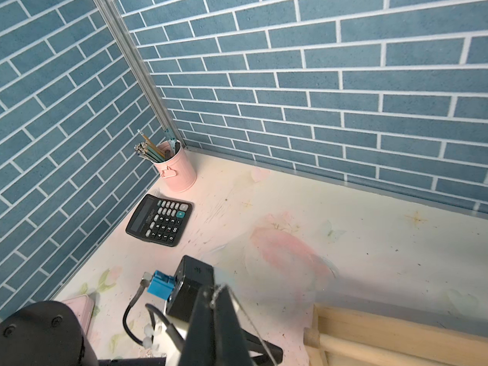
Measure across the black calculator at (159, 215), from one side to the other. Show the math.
True size ≈ 11.3 cm
Opposite edges: (154, 242), (163, 198)
Size in the image = √((163 - 154)² + (242 - 198)²) = 45 px
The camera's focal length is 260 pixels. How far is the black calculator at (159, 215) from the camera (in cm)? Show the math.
Depth = focal length · true size / size in the image = 260 · 11.3 / 45 = 65.3 cm
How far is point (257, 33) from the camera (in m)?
0.50
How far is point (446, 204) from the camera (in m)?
0.50
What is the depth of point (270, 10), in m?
0.46
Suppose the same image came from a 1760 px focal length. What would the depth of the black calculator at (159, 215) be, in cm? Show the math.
Depth = focal length · true size / size in the image = 1760 · 11.3 / 45 = 442.0 cm
